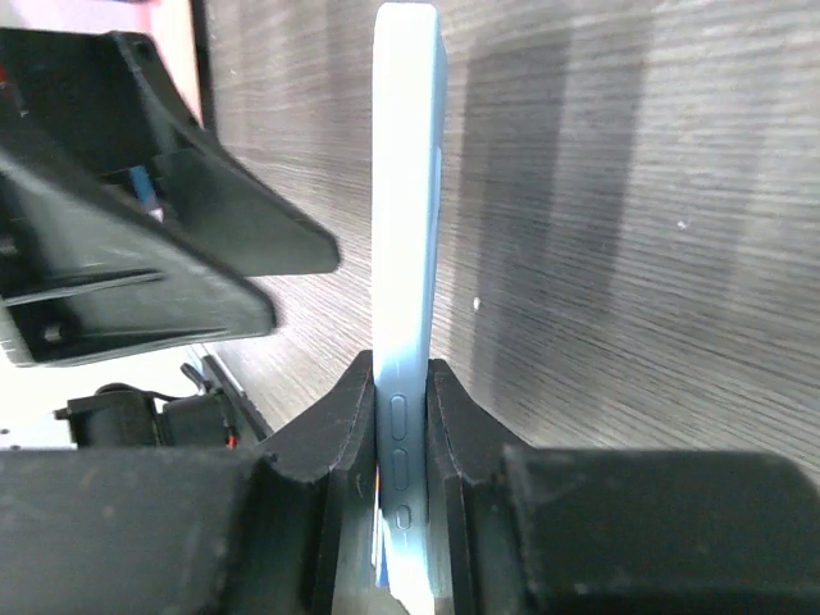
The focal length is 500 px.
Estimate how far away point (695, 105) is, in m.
0.116
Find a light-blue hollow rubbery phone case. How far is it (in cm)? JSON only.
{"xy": [408, 48], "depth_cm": 9.1}
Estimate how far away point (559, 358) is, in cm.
16.0
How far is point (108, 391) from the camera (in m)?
0.474
